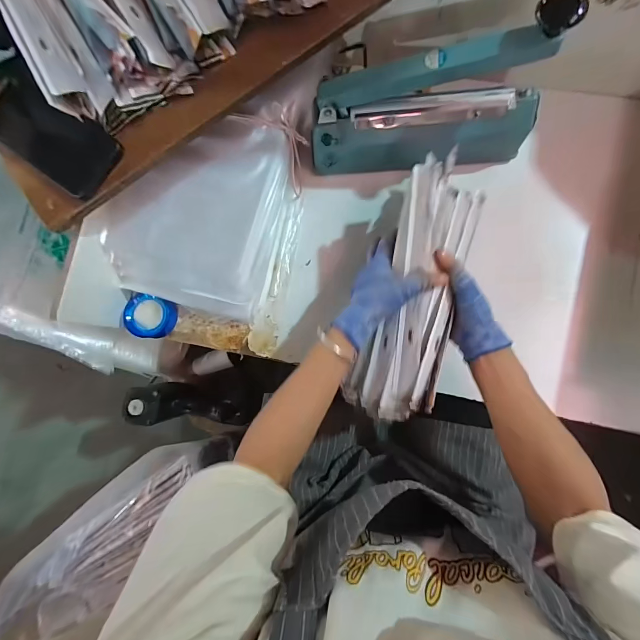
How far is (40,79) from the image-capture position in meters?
0.323

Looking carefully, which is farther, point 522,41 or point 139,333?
point 139,333

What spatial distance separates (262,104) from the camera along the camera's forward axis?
441 millimetres

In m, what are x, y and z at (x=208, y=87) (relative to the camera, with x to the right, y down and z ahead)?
(-0.129, -0.270, 0.373)

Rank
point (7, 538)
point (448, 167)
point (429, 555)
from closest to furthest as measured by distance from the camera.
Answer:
1. point (429, 555)
2. point (448, 167)
3. point (7, 538)

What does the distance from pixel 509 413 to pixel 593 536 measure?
11.4cm

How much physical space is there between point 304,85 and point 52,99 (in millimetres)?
297

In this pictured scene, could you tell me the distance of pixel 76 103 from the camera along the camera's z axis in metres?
0.338

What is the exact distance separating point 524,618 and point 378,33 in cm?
68.1

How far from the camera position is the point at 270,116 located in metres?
0.440

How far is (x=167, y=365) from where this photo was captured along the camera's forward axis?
0.676 metres

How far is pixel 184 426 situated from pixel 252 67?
0.848 metres

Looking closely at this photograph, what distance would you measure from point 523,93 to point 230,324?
1.676 feet

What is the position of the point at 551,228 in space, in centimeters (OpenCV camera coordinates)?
(34.7, -13.7, 46.1)

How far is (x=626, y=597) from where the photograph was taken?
201 millimetres

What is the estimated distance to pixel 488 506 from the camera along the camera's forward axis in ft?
1.391

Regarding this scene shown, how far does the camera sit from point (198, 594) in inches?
7.71

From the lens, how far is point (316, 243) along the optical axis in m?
0.493

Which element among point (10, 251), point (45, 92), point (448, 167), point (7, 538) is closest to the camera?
point (45, 92)

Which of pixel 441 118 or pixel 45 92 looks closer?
pixel 45 92

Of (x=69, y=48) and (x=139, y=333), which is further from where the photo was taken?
(x=139, y=333)

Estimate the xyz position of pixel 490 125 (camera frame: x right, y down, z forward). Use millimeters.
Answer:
(237, -271, 430)

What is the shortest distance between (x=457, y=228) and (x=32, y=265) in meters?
0.816
